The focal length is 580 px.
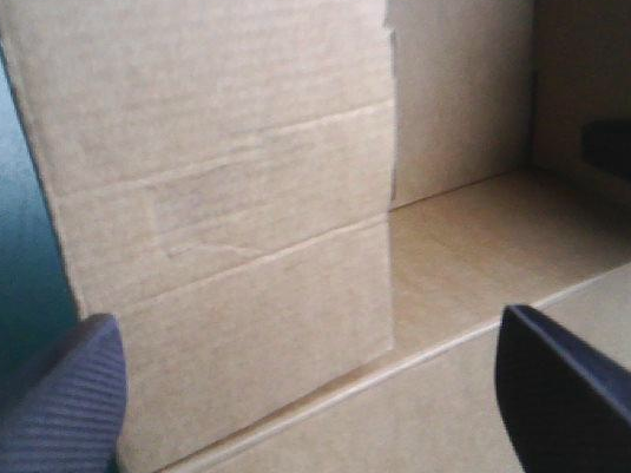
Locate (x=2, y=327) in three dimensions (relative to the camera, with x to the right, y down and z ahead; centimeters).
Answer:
(-17.2, 5.0, 32.5)

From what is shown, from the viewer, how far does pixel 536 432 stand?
0.106 m

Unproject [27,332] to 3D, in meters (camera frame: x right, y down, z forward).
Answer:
(-0.161, 0.053, 0.331)

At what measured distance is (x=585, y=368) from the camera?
0.303 feet

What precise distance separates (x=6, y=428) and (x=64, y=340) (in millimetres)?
26

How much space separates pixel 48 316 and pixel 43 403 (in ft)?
0.911

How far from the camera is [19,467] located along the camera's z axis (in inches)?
3.19

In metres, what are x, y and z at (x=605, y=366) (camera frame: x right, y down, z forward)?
(0.045, 0.020, 0.093)

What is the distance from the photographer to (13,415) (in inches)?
3.19

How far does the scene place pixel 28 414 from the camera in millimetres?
84

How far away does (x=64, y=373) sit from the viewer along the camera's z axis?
9.4 centimetres

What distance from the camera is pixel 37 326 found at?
1.099 ft

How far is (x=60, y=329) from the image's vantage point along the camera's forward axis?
341mm

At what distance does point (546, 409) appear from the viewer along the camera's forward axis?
0.333 feet

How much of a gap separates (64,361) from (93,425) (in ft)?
0.053
